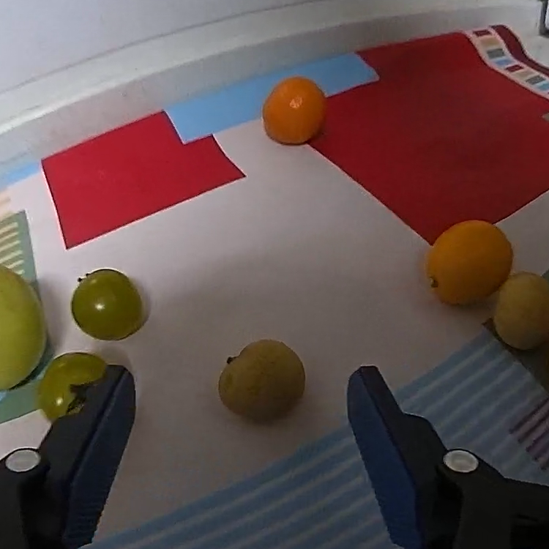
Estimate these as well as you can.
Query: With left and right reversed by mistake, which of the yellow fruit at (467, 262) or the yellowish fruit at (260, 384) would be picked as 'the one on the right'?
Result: the yellowish fruit
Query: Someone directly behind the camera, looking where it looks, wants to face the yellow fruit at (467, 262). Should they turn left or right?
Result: right
